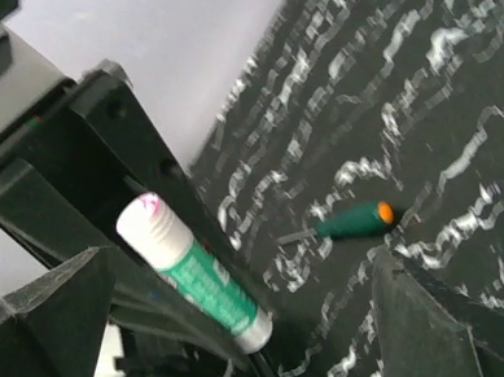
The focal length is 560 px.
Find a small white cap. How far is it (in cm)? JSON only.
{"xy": [156, 232], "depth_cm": 20.3}
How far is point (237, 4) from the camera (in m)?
0.730
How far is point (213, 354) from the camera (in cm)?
60.3
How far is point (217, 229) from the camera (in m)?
0.238
